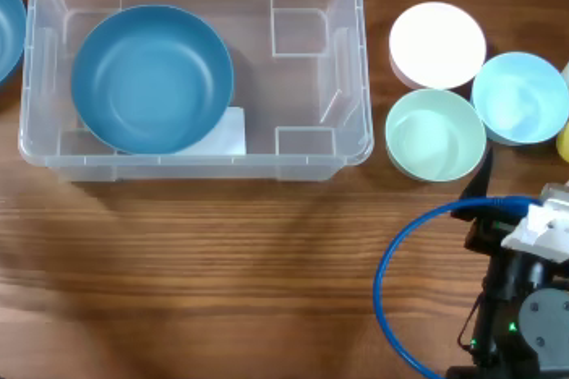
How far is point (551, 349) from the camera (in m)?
0.576
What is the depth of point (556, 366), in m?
0.571
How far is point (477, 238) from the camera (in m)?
0.706
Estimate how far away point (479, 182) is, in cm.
71.0
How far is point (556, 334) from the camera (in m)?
0.580
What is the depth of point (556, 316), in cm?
58.5
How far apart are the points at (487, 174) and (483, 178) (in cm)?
0.8
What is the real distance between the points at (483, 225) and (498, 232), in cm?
1.4
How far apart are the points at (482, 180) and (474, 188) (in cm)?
1.5
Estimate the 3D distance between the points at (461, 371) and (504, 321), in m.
0.124
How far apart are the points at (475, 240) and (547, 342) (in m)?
0.148
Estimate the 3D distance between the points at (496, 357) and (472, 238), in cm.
11.7
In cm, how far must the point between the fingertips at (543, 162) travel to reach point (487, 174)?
6.7
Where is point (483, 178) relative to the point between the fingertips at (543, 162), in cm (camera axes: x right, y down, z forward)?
-6.8, 1.5, -2.2
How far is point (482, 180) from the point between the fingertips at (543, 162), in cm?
7.6
